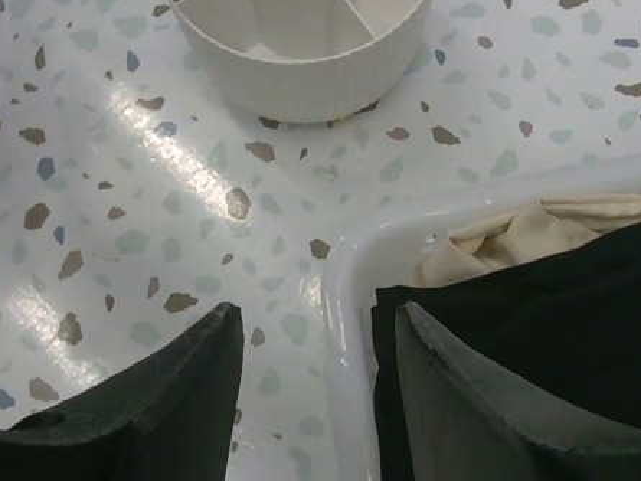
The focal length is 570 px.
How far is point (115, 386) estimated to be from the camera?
0.089 metres

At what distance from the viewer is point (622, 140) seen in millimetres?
358

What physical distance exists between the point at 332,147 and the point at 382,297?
14.5 centimetres

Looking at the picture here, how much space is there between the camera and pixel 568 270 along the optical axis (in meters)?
0.225

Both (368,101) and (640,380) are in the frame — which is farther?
(368,101)

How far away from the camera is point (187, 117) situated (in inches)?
14.70

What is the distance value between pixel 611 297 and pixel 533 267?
35 mm

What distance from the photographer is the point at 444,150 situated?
36.1 centimetres

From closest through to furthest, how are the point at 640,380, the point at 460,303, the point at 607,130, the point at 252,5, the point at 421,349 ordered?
the point at 421,349, the point at 640,380, the point at 460,303, the point at 252,5, the point at 607,130

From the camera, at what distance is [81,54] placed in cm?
38.8

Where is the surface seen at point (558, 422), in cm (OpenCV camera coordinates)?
(3.0, 2.3, 7.1)

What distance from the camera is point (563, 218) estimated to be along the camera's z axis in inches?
9.51

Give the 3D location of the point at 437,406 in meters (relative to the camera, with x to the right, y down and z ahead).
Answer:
(0.020, 0.029, 0.097)

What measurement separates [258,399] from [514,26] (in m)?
0.294

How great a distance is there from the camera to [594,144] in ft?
1.174

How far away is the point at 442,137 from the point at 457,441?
0.301m

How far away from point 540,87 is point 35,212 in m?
0.337

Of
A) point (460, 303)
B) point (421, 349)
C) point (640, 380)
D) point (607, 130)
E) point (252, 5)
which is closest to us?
point (421, 349)

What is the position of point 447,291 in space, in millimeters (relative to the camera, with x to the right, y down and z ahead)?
(53, 22, 239)

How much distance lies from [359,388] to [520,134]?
215mm

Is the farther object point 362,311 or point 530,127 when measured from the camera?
point 530,127

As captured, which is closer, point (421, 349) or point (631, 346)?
point (421, 349)

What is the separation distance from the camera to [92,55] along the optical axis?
0.387m
